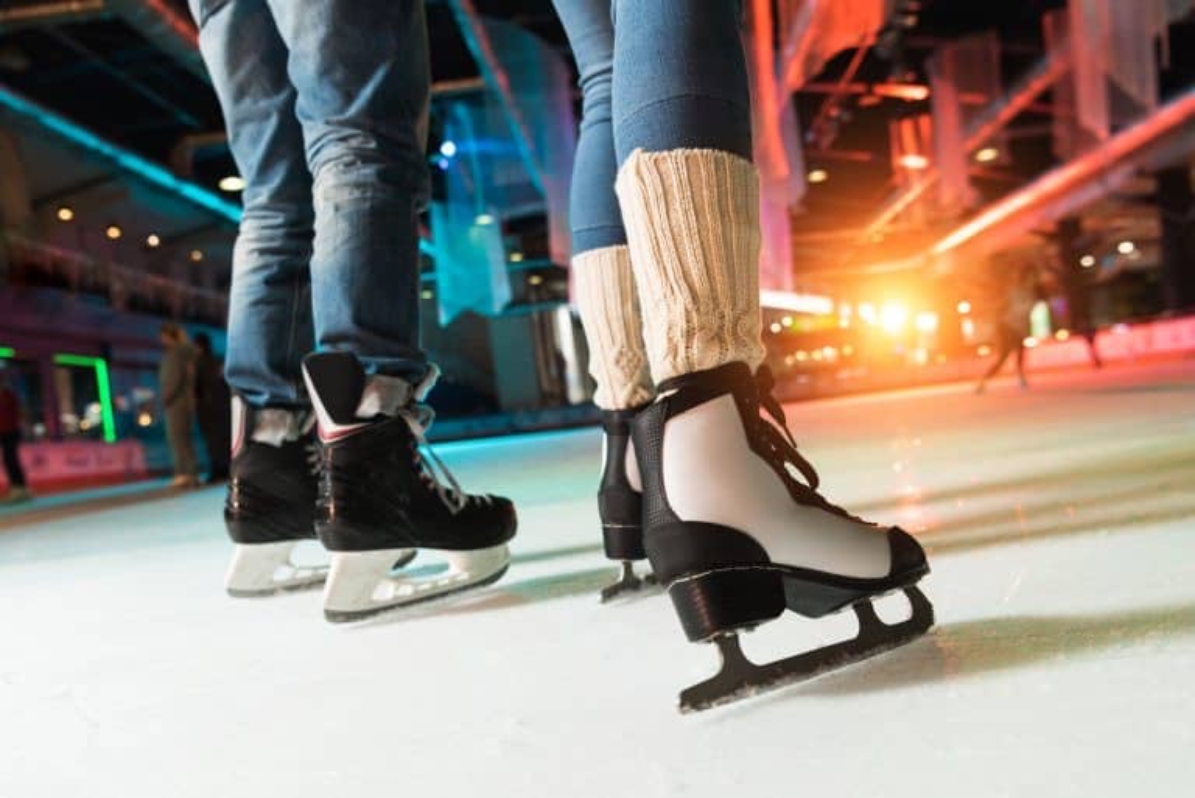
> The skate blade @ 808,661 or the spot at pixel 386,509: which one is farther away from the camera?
The spot at pixel 386,509 is the farther one.
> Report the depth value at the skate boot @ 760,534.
906 millimeters.
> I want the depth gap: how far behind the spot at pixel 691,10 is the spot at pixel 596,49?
383 millimeters.
